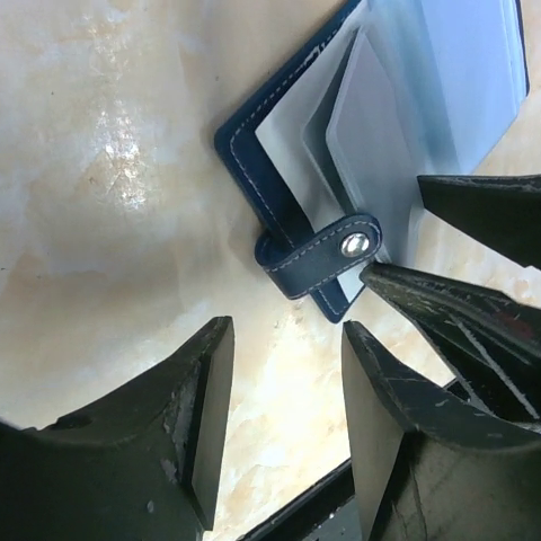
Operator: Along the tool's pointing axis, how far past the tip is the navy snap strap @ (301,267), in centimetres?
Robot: 2.1 centimetres.
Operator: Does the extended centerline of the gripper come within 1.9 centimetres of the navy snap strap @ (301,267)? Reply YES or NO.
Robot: YES.
